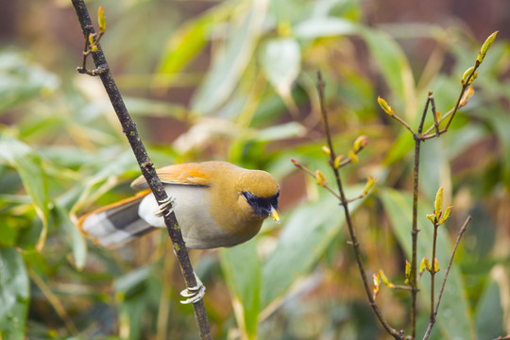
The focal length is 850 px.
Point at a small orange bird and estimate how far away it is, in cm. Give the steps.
Location: (194, 207)
Edge pixels: (78, 224), (279, 194)
Size in the image = sqrt((279 - 78)**2 + (224 - 194)**2) = 203 px
Real size ~ 15.1 cm
Distance from the camera = focal length * real size / size in the image = 850 * 15.1 / 203 = 63.2 cm
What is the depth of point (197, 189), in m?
0.648
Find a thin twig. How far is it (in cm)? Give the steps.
Location: (433, 268)
Edge pixels: (431, 319), (435, 220)
Size in the image = sqrt((435 - 431)**2 + (319 - 220)**2) = 99 px
Real size ~ 6.7 cm
Distance from the camera = focal length * real size / size in the image = 850 * 6.7 / 99 = 57.5 cm
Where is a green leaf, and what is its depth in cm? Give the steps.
Location: (303, 243)
Edge pixels: (262, 305), (360, 186)
Size in the image = sqrt((360 - 262)**2 + (305 - 186)**2) = 154 px
Real size ~ 15.0 cm
Distance from the camera = focal length * real size / size in the image = 850 * 15.0 / 154 = 82.8 cm
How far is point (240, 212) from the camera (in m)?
0.615
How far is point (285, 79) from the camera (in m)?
0.900
